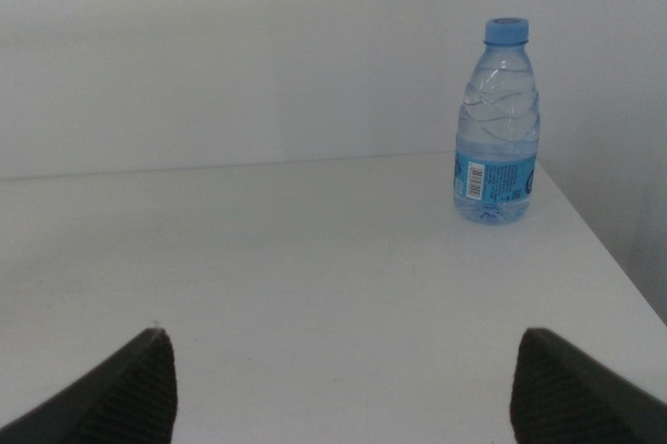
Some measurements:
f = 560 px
the bottle sideways distance from gripper	right: 13.5cm
remaining stroke from fingertips to the bottle	33.7cm
